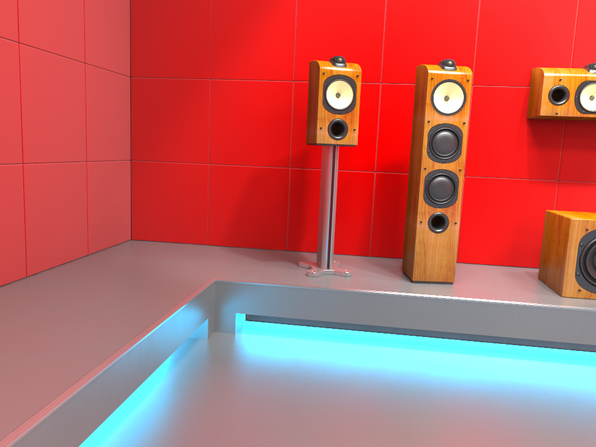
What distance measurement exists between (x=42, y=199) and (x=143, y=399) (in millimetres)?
1134

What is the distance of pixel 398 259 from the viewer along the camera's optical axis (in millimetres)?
3022

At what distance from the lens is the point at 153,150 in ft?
10.4

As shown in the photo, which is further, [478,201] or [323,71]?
[478,201]

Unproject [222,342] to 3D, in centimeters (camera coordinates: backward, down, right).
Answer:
(-229, 53, -33)

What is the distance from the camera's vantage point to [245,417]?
1667 mm

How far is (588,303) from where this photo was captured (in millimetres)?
2251

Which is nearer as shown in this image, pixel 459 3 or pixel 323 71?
pixel 323 71

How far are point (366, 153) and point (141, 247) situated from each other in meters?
1.43

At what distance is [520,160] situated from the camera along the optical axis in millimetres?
2862

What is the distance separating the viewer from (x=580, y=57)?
108 inches

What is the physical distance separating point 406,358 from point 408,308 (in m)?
0.21

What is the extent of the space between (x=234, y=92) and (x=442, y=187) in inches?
53.9

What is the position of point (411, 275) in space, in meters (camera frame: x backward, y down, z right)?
(-2.49, 0.25, 0.55)

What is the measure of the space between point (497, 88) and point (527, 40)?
0.29 meters

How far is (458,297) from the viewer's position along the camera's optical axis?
7.37 feet

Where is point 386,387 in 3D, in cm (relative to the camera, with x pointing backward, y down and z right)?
(-192, 61, 33)

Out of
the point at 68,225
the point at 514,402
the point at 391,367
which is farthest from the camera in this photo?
the point at 68,225

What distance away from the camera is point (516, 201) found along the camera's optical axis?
2.89 metres

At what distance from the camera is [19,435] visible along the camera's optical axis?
42.0 inches

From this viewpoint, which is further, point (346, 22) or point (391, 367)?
point (346, 22)

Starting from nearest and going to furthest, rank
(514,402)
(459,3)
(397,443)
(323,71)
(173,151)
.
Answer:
1. (397,443)
2. (514,402)
3. (323,71)
4. (459,3)
5. (173,151)

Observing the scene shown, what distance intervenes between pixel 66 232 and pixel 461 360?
1.96m
